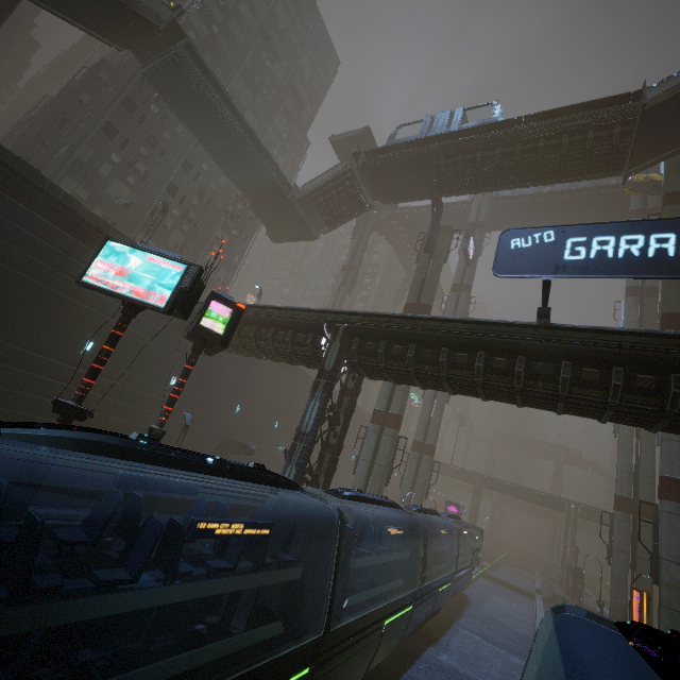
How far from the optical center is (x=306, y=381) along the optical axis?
120ft

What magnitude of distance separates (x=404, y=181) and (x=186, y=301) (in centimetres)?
2539

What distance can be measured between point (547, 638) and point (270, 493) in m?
31.0

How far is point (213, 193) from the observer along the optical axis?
121 ft

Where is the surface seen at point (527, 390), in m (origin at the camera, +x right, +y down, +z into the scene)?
(6.69, 1.80, 12.13)

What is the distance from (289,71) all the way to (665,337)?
52.0 metres

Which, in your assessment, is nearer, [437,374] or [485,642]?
[437,374]

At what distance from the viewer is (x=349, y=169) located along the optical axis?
98.9 feet

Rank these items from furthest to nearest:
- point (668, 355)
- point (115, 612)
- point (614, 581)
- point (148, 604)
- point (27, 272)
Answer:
point (614, 581) > point (27, 272) > point (668, 355) > point (148, 604) > point (115, 612)

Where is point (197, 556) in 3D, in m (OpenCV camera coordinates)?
(-2.92, 4.41, 6.94)

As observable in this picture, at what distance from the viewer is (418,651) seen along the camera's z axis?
1644 centimetres

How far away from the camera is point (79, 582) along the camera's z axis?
492 centimetres

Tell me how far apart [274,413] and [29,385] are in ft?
61.4

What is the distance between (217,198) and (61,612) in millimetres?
40018

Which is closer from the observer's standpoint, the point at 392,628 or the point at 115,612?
the point at 115,612

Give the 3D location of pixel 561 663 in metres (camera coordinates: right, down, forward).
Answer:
(3.51, 5.13, 5.39)

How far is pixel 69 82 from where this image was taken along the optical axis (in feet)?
99.0

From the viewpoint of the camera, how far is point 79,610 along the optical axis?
3803 mm

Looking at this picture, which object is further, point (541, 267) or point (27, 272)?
point (27, 272)

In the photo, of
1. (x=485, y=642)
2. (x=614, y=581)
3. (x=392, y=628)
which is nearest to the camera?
(x=392, y=628)

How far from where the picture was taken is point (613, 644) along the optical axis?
524 centimetres

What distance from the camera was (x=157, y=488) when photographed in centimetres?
674

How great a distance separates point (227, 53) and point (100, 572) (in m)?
48.0
